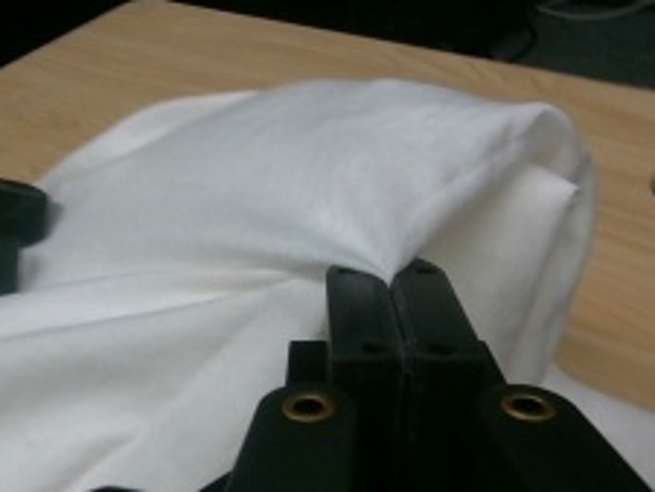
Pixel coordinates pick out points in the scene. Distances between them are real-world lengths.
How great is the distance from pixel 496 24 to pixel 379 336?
1.859 m

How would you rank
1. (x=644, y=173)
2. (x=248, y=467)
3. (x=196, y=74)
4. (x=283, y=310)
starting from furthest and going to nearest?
(x=196, y=74), (x=644, y=173), (x=283, y=310), (x=248, y=467)

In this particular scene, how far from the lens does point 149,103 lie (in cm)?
47.9

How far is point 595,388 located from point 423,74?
274 millimetres

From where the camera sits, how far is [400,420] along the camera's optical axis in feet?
0.260

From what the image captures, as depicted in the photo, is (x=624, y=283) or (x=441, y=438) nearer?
(x=441, y=438)

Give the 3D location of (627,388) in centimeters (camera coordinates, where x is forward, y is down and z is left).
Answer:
(24.2, 5.5, -11.5)

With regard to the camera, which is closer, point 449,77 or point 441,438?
point 441,438

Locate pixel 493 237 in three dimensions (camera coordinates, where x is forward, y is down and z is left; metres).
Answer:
(0.150, -0.002, -0.039)

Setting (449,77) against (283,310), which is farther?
(449,77)

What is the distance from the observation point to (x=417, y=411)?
0.078 m

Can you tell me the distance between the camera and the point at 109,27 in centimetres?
61.8

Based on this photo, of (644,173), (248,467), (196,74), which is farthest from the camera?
(196,74)

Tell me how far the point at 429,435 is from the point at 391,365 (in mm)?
10

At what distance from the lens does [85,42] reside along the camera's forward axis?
600mm

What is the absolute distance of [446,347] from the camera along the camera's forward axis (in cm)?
8.1

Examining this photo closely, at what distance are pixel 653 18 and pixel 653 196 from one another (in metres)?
1.770

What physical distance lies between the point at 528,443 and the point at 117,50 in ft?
1.904

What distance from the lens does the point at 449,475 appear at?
7.9cm

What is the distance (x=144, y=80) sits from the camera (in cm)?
51.1

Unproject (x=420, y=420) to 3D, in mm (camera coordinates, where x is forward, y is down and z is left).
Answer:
(78, 22, -12)

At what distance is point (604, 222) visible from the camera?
314 mm

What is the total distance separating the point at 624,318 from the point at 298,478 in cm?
24.4
